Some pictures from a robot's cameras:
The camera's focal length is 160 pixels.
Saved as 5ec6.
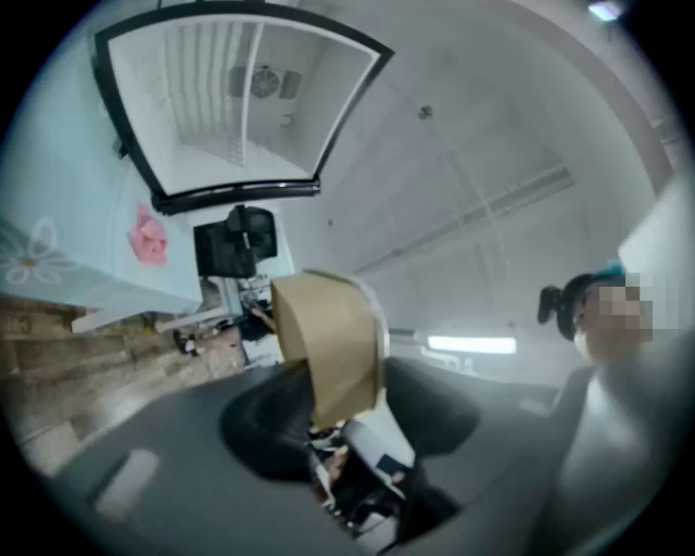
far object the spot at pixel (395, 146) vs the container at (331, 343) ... the spot at pixel (395, 146)
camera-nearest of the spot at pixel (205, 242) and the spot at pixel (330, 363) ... the spot at pixel (330, 363)
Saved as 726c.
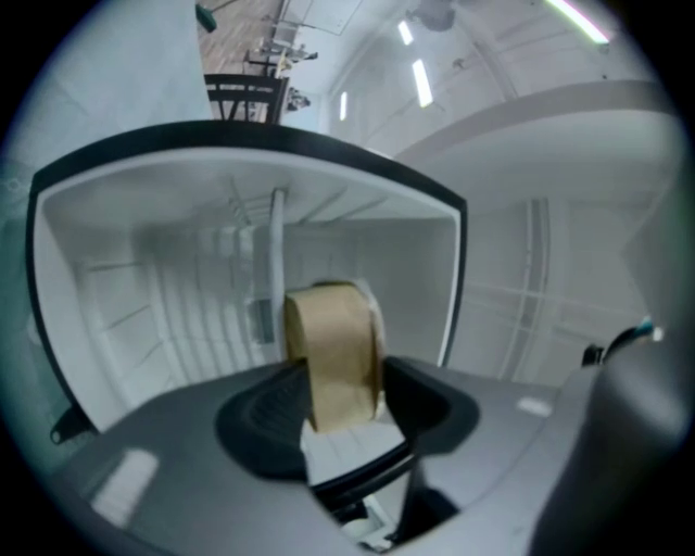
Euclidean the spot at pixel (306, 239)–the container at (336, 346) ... 24.3 cm
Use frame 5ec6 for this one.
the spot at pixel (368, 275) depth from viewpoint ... 386.6 cm
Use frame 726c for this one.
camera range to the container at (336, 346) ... 9.1 cm
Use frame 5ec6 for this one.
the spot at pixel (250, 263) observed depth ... 86.5 cm
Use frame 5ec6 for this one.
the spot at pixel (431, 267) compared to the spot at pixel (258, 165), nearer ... the spot at pixel (258, 165)
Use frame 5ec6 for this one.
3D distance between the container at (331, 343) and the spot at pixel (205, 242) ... 106.1 cm
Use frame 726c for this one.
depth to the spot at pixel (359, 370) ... 9.3 cm
